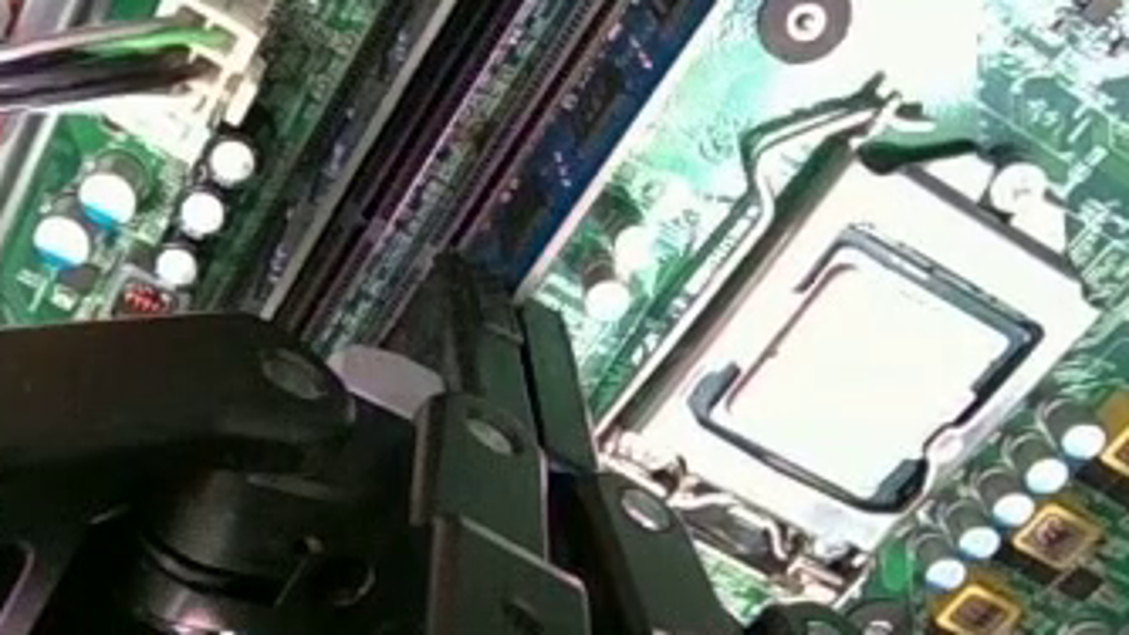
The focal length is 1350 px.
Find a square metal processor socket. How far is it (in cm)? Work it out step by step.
Position in the image: (890, 325)
Edge pixels: (743, 506), (975, 211)
Span in pixels = sqrt((975 - 743)**2 + (506 - 211)**2) = 375 px
Real span ~ 5.5 cm
Distance from the camera = focal length * real span / span in pixels = 1350 * 5.5 / 375 = 19.8 cm
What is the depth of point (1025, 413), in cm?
20.1
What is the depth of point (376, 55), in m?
0.175
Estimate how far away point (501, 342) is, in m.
0.158
